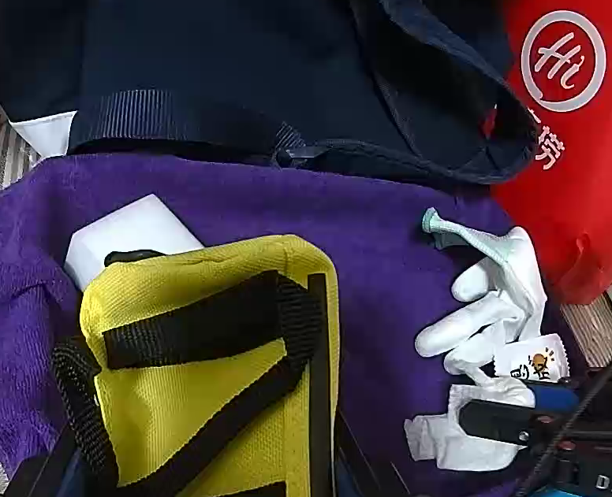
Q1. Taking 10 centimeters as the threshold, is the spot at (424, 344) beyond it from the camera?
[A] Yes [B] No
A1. [A]

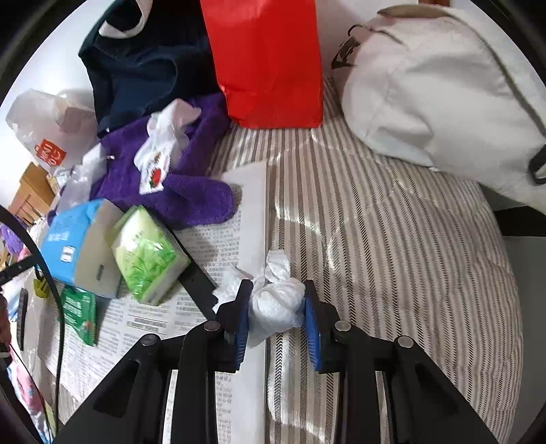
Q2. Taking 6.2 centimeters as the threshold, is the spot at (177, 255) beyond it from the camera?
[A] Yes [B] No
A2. [A]

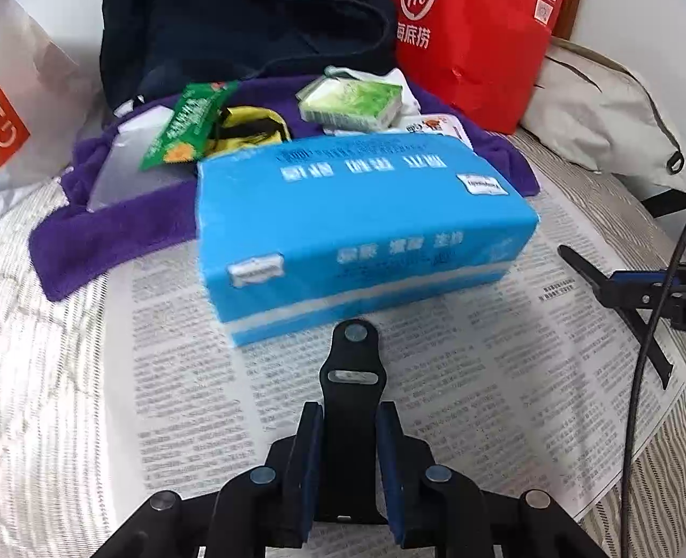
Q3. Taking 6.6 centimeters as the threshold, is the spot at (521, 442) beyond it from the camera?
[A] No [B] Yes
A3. [B]

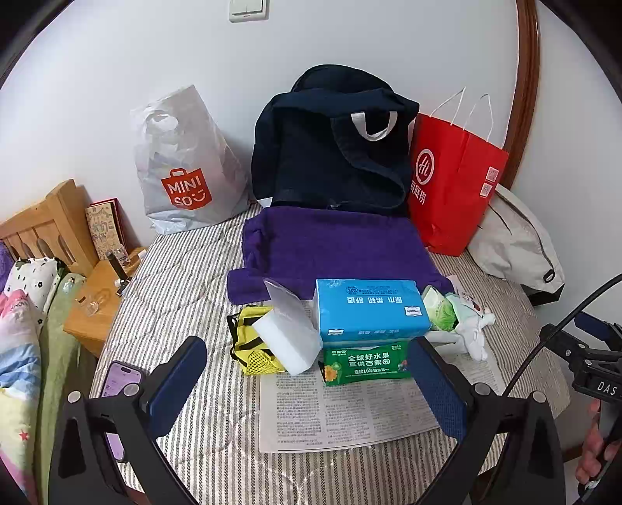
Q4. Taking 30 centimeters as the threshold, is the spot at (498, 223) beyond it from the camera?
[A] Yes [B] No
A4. [A]

